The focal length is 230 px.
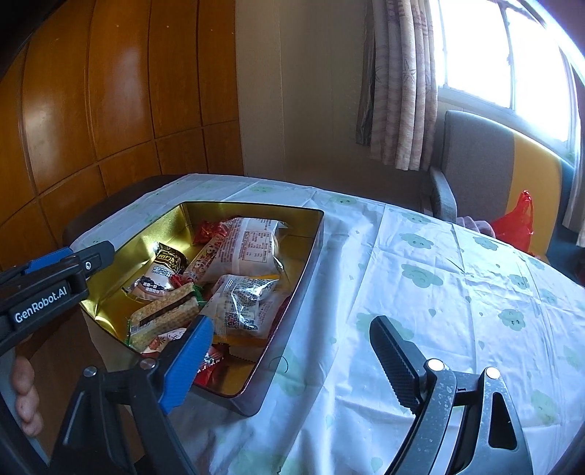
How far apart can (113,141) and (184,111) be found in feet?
1.733

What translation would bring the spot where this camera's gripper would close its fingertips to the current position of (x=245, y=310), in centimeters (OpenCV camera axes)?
(-4.2, 1.3, 6.8)

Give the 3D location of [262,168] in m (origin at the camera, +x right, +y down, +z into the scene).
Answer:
(-0.228, -0.701, 1.712)

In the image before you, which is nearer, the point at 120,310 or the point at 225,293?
the point at 225,293

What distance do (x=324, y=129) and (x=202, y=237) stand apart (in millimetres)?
1273

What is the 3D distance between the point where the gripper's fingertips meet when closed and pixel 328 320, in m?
0.114

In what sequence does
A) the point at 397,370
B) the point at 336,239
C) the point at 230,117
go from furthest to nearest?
the point at 230,117, the point at 336,239, the point at 397,370

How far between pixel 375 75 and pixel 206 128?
3.786ft

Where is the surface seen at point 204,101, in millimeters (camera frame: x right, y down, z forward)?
(-595, -1068, 1205)

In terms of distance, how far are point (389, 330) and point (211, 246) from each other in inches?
10.45

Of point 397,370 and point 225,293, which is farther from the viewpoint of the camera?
point 225,293

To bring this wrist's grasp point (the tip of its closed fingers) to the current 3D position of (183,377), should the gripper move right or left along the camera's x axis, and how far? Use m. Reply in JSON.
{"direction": "left", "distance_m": 0.044}

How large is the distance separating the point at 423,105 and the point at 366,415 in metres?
1.186

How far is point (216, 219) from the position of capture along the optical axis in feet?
1.273

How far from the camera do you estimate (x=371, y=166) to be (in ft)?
4.125

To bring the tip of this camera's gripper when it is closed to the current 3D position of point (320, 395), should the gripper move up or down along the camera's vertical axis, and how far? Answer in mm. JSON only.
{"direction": "down", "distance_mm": 83}

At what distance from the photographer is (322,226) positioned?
0.304m

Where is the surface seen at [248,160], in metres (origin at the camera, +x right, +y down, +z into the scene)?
(-0.352, -0.796, 1.738)

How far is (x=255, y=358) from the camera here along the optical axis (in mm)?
188

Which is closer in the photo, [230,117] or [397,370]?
[397,370]

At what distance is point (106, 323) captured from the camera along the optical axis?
22.0 cm

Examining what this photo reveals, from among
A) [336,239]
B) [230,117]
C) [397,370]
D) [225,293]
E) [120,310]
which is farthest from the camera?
[230,117]

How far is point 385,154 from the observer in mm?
956

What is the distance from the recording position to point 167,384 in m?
0.060

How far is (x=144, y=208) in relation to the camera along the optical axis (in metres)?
0.535

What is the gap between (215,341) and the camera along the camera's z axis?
18.1cm

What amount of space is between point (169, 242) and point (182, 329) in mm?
243
